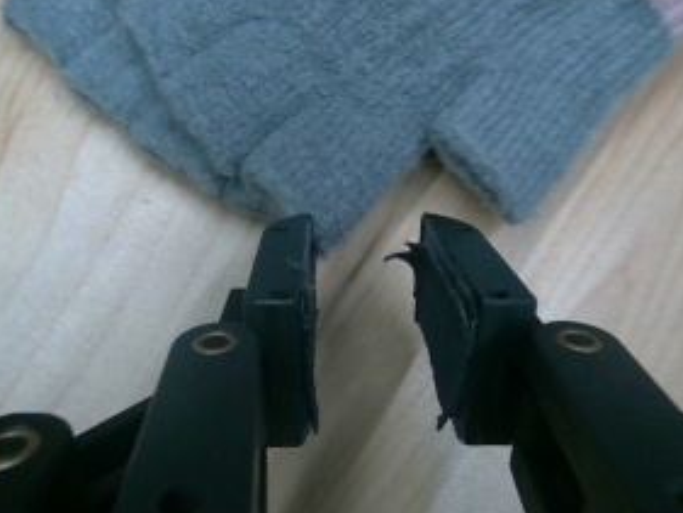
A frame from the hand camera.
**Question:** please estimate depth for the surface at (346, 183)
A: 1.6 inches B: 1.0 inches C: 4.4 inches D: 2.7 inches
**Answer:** C: 4.4 inches

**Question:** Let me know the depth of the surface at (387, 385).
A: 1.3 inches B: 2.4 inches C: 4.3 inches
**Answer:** C: 4.3 inches

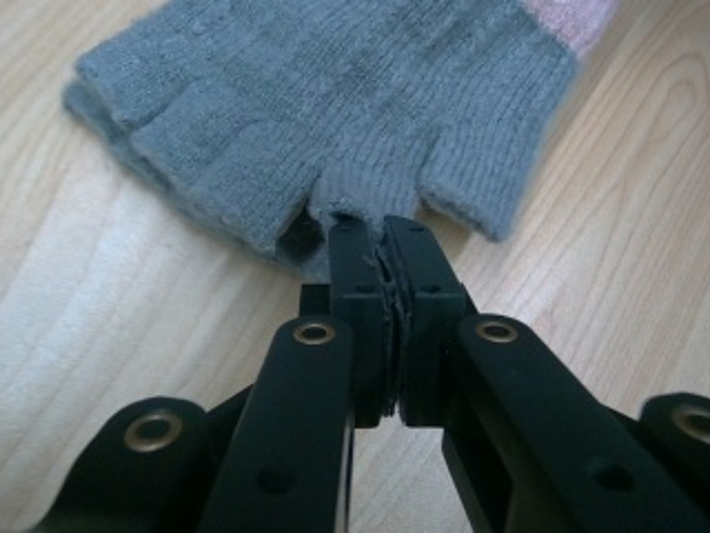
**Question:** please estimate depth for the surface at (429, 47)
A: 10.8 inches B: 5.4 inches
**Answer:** B: 5.4 inches

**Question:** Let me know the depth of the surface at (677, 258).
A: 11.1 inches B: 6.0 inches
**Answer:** B: 6.0 inches

